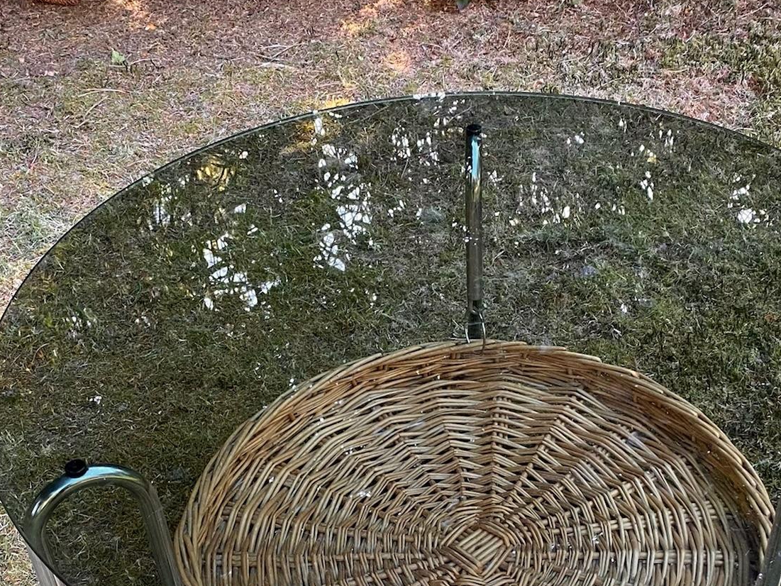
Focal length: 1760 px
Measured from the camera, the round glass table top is 178 centimeters away.
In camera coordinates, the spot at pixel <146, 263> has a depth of 171 centimeters.
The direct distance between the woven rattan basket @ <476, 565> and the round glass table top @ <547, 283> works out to 32 centimeters.
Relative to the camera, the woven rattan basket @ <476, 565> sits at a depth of 163 centimeters.
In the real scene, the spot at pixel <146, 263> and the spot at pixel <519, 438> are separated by 40 centimeters, point to point.
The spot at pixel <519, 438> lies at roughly 175 centimeters from the camera.
